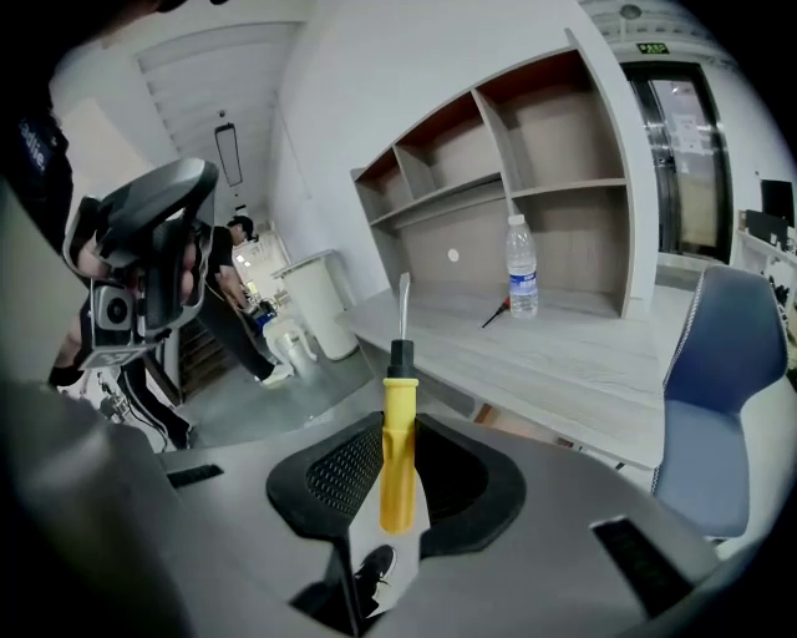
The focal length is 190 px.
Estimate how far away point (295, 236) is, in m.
2.222
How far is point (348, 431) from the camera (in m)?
0.079
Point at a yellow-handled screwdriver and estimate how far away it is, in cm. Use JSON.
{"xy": [396, 440], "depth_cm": 9.8}
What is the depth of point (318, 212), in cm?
137.7
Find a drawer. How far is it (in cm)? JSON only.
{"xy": [498, 418], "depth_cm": 34.4}
